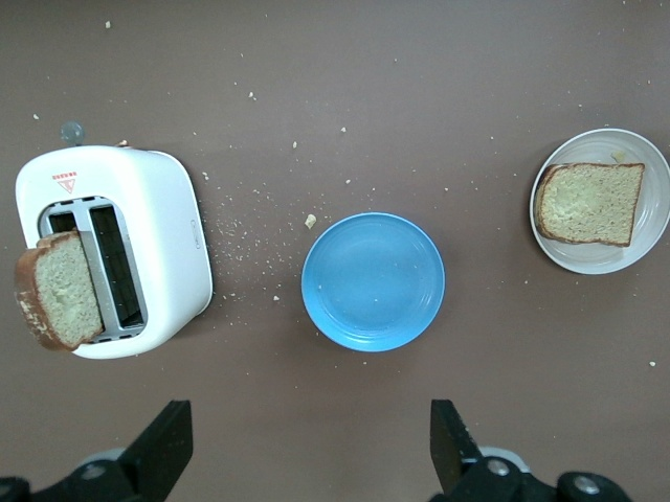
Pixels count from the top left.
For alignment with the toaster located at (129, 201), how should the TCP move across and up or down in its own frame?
To center the toaster located at (129, 201) on the tool axis, the gripper moves 19.8 centimeters to the left and 9.5 centimeters up.
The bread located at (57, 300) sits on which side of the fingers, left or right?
To reach the bread located at (57, 300), the hand has to go left.
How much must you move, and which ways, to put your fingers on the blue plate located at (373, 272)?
To bring the fingertips to the blue plate, the gripper must move 5.8 centimeters to the right, 0.2 centimeters up and 41.3 centimeters forward.
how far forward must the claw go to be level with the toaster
In the gripper's forward direction, the gap from the tips to the toaster measures 24.6 centimeters.
